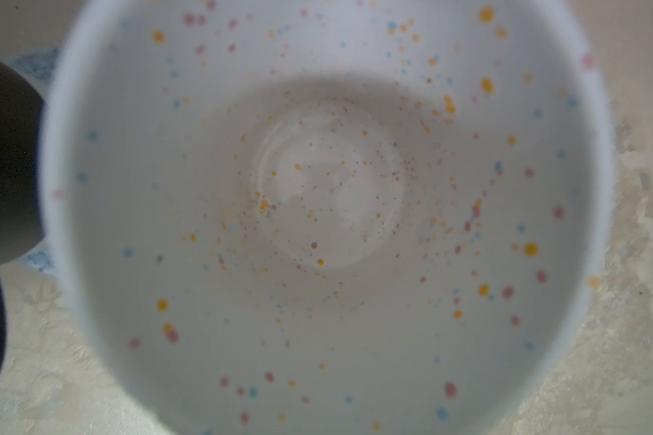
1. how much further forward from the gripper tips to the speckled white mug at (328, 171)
5.8 centimetres
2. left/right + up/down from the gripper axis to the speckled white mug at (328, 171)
0.2 centimetres to the left; 4.4 centimetres up
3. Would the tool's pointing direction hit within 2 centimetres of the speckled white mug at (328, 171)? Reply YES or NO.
NO
